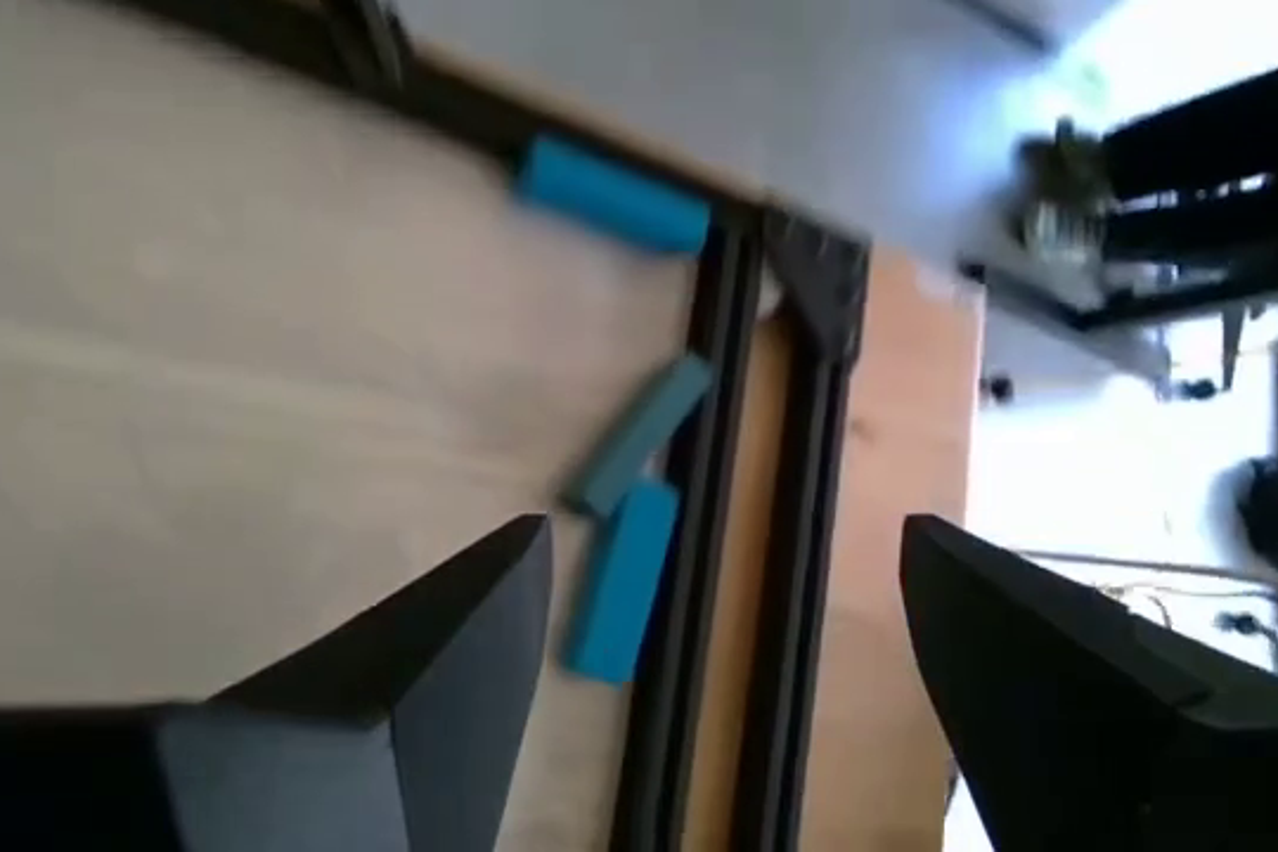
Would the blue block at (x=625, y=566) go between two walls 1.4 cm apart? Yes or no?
no
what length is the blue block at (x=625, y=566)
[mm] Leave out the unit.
76
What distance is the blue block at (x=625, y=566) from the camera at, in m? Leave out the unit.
0.296
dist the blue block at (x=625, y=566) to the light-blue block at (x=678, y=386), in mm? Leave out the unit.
73
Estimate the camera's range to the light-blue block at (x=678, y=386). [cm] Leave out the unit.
30.4
